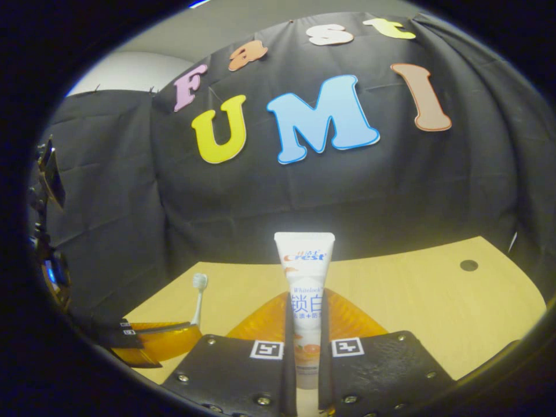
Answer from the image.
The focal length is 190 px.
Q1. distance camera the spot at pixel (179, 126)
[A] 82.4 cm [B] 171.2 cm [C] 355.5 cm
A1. A

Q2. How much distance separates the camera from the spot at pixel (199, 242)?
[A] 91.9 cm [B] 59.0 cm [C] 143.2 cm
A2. A

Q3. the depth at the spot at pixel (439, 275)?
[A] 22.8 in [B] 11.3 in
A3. B

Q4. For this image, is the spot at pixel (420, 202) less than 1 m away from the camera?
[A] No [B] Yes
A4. B

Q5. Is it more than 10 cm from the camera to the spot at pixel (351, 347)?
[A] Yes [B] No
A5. B

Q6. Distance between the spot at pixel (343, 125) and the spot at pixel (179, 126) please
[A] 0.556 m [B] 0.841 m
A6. B

